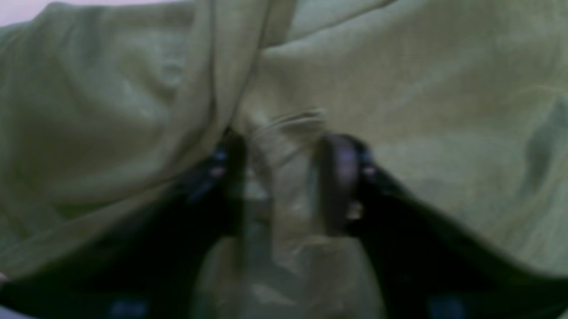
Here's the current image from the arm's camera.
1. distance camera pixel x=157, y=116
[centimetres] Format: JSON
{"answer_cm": 9.9}
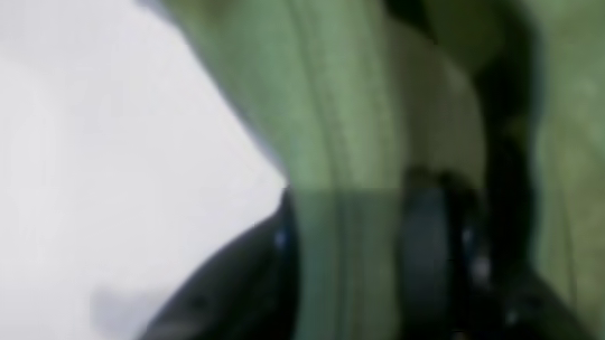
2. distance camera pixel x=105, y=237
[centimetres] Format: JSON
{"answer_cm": 12.1}
